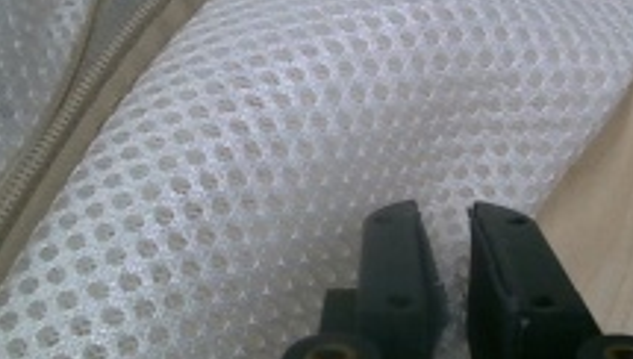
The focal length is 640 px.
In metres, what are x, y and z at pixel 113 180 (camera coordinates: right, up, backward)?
(-0.030, 0.000, -0.099)

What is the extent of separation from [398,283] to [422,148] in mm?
33

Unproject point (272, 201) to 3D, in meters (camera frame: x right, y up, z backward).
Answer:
(-0.006, -0.003, -0.097)

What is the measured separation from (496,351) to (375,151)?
1.57 inches

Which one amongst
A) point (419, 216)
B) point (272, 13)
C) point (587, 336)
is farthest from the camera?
point (272, 13)

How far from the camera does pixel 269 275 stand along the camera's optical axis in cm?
9.7

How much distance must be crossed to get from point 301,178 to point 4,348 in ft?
0.154

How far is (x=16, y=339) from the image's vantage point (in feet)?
0.295

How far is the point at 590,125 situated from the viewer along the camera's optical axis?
4.31 inches

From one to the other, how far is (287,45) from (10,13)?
0.060 metres

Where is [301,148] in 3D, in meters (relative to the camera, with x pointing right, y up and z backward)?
(-0.002, 0.005, -0.100)

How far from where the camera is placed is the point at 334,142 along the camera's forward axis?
3.98 inches

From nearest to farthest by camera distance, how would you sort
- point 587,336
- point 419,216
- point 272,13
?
point 587,336 → point 419,216 → point 272,13

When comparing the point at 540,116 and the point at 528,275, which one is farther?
the point at 540,116

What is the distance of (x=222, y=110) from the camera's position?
0.103 metres

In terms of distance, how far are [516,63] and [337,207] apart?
0.041 m

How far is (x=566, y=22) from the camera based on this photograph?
0.382 feet

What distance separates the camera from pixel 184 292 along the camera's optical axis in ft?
0.302

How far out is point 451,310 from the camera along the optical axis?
94 millimetres

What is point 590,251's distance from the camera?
0.384ft

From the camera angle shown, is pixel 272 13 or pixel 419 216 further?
pixel 272 13

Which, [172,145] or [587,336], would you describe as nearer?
[587,336]

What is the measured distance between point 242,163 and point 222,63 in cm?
2.1
